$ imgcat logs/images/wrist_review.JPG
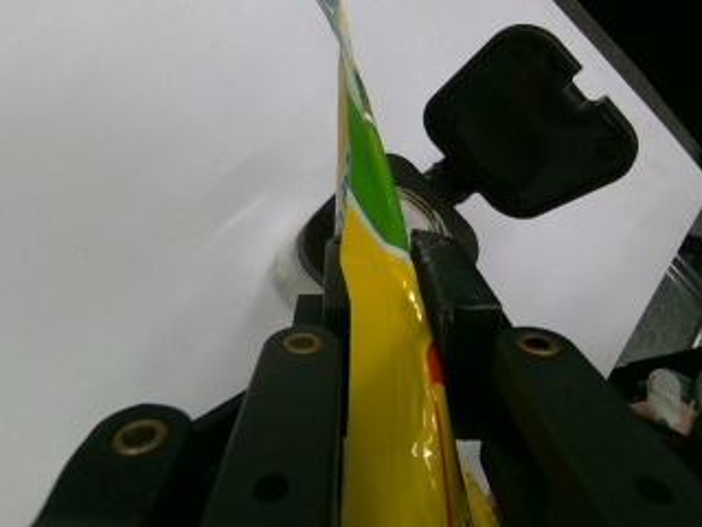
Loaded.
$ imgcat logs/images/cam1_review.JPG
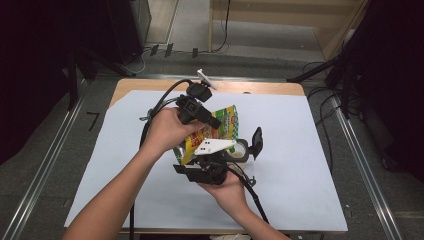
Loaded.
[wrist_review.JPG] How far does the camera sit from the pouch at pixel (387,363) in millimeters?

Depth: 80 mm.

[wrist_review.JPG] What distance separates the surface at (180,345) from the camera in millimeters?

It's roughly 258 mm from the lens.

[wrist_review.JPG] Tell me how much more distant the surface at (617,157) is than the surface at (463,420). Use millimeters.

Roughly 96 mm.

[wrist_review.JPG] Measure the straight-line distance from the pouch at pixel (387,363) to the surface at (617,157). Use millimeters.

About 150 mm, straight-line.

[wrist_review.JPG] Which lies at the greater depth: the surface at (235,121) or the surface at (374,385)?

I think the surface at (235,121).

